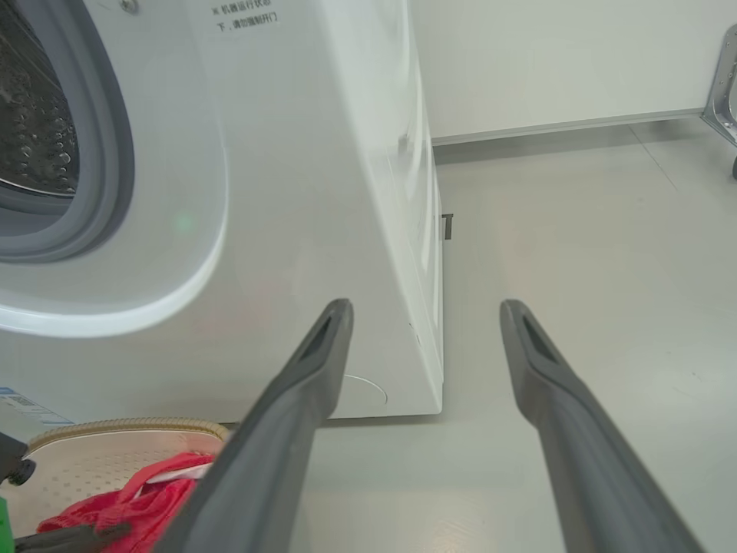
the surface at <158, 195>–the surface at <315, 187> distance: 109 mm
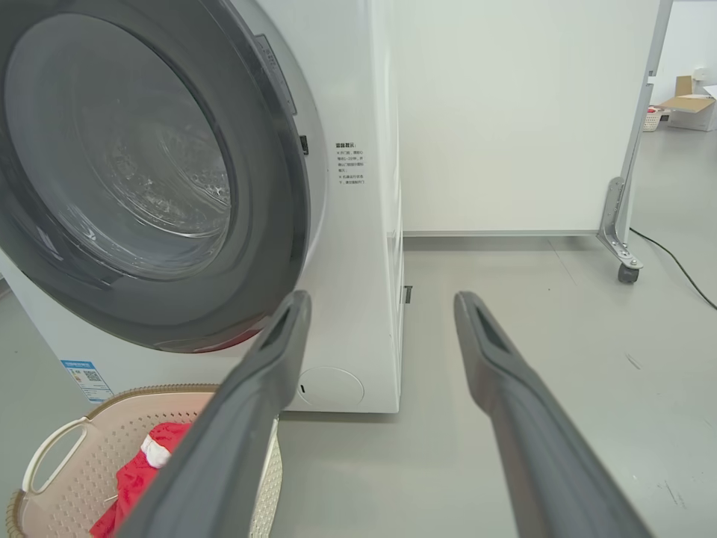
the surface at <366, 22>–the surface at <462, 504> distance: 544 mm
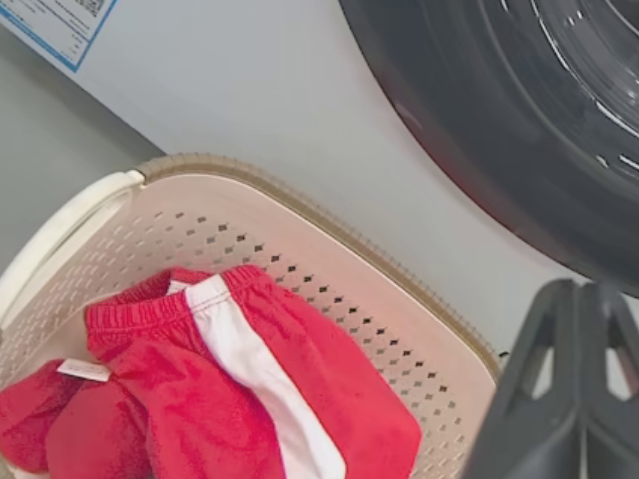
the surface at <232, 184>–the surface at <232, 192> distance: 5 mm
